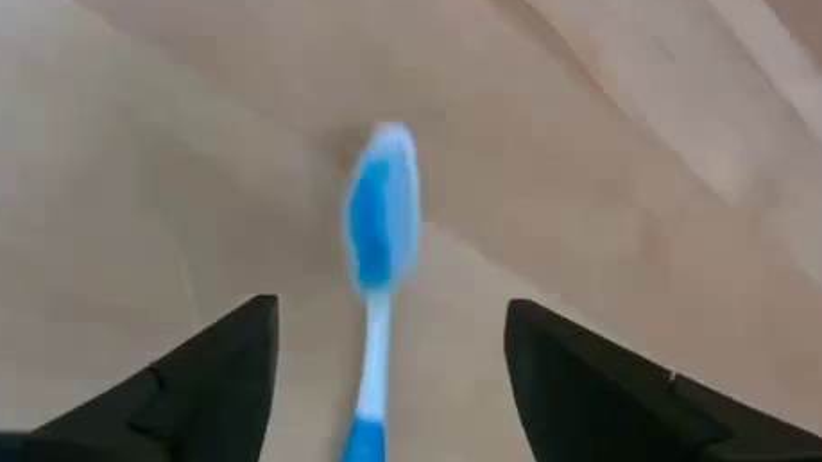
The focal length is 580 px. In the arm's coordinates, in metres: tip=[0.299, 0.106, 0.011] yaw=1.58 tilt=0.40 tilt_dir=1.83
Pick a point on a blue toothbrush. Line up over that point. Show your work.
Blue toothbrush: at (375, 319)
Spot straight below the gripper: (349, 288)
Gap right in the picture ≈ 0.007 m
Gap up in the picture ≈ -0.009 m
Picture right, in the arm's axes = (cos(yaw), sin(yaw)) = (cos(1.58), sin(1.58)) = (-0.009, 1.000)
Picture up, in the arm's axes = (-sin(yaw), cos(yaw)) = (-1.000, -0.009)
Move = gap right × picture right + gap up × picture up = 0.007 × (-0.009, 1.000) + (-0.009) × (-1.000, -0.009) = (0.009, 0.007) m
Goal = tip + move = (0.299, 0.106) + (0.009, 0.007) = (0.308, 0.113) m
Distance to move = √(0.009² + 0.007²) = 0.011 m
Lined up before the move (within 0.02 m)? 0.011 < 0.02, so yes
